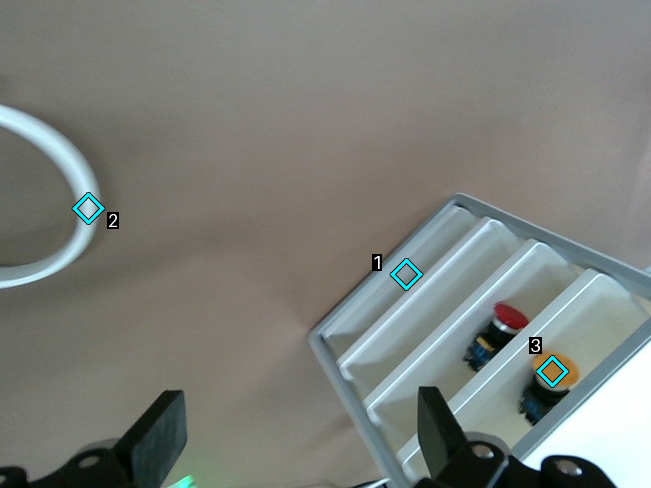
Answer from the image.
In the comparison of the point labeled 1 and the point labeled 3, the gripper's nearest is the point labeled 3.
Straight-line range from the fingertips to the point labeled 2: 306 millimetres.
